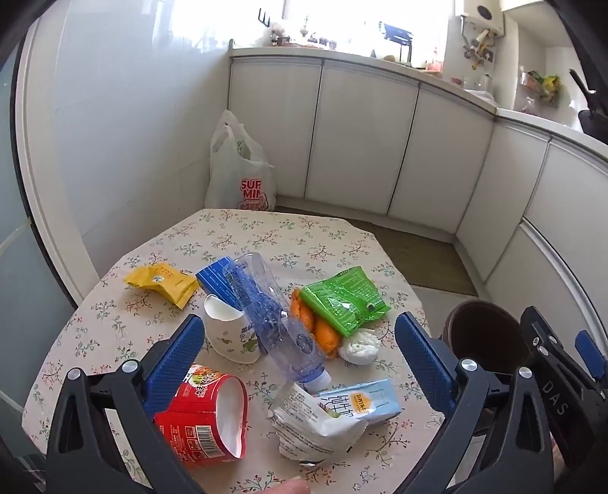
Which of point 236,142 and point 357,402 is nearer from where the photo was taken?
point 357,402

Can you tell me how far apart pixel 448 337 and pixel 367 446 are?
20.6 cm

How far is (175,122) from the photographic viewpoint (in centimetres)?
60.5

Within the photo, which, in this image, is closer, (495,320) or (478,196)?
(495,320)

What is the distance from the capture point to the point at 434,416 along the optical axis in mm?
219

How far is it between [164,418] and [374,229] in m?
1.11

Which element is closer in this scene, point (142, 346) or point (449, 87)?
point (142, 346)

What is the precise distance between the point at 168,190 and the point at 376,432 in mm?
827

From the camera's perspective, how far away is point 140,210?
1.862ft

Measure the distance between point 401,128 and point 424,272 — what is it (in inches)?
24.21

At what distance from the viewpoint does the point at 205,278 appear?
281 millimetres

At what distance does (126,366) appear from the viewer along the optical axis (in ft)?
0.19

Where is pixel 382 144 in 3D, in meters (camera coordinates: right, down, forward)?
(0.352, -0.454, 0.872)

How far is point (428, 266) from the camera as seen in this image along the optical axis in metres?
0.92

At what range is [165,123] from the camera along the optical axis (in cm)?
55.7

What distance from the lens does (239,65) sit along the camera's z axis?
753mm

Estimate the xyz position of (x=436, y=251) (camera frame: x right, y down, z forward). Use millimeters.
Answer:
(686, -1, 1028)
